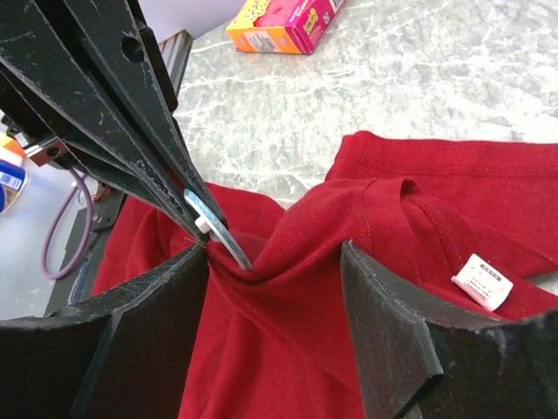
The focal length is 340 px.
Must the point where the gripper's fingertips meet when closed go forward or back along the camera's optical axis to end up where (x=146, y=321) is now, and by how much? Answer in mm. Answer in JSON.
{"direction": "back", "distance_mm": 66}

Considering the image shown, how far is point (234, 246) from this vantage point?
13.1cm

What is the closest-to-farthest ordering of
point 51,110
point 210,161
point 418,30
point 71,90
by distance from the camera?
point 71,90 → point 51,110 → point 418,30 → point 210,161

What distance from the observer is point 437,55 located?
31.4cm

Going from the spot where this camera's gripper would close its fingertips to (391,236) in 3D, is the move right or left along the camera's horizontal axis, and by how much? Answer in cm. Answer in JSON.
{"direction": "right", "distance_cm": 5.0}

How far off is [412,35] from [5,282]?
682 millimetres

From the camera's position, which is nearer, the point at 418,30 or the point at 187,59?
the point at 418,30

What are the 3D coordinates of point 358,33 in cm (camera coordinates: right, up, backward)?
(8.2, 19.6, -38.2)

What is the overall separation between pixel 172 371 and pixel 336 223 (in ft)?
0.265

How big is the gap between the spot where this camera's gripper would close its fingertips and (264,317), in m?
0.031

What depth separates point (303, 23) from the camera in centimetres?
38.5

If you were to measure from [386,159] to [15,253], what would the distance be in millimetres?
631

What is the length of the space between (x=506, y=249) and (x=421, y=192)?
6.7 centimetres

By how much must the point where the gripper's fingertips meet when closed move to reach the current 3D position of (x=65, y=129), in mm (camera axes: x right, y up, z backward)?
(-93, 53, -2)

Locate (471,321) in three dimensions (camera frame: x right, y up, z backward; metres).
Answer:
(0.035, -0.022, -0.065)

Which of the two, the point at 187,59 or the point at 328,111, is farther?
the point at 187,59

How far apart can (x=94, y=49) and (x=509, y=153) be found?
0.820 ft

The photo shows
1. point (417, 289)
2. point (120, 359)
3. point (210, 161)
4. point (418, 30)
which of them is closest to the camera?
point (120, 359)

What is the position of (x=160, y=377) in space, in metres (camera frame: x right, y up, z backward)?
(-0.034, -0.046, -0.093)

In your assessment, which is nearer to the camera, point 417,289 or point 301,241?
point 417,289

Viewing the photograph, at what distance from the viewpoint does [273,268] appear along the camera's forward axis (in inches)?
5.33

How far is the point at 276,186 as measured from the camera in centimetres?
34.3

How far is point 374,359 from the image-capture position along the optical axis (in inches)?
3.61

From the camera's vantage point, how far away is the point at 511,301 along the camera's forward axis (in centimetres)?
18.7

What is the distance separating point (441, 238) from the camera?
18.1cm

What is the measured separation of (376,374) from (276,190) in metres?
0.260

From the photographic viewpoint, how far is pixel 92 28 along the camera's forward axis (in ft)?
0.387
